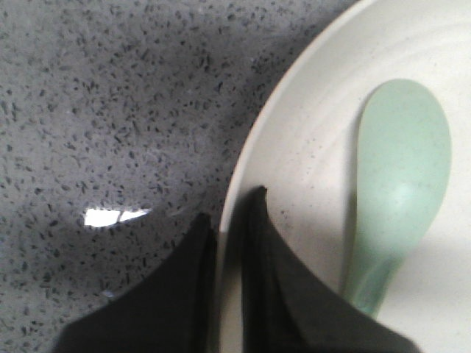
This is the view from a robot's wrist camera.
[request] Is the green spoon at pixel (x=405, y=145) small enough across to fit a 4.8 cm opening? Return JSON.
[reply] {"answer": true}
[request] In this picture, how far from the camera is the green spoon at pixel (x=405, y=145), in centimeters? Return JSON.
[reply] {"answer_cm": 14.3}
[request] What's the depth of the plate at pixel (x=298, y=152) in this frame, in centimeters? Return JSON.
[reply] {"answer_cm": 13.9}
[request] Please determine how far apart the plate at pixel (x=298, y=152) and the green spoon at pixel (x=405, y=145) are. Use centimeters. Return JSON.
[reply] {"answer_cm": 4.3}
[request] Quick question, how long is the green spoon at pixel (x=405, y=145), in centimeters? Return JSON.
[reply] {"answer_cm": 7.8}
